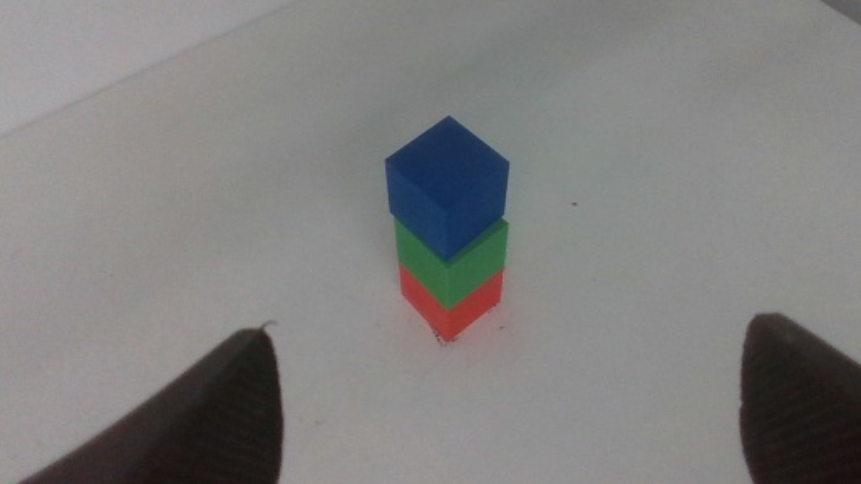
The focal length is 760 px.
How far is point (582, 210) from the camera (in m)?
0.58
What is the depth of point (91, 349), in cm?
51.4
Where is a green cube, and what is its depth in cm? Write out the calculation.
Position in the image: (454, 277)
Edges: (402, 264), (503, 264)
Size in pixels = 503 - 402 = 101 px
Physical size ≈ 6.4 cm
Depth = focal length · physical size / size in pixels = 760 · 6.4 / 101 = 48.2 cm
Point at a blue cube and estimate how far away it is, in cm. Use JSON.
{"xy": [446, 173], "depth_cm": 41.0}
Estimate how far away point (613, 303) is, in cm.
53.3
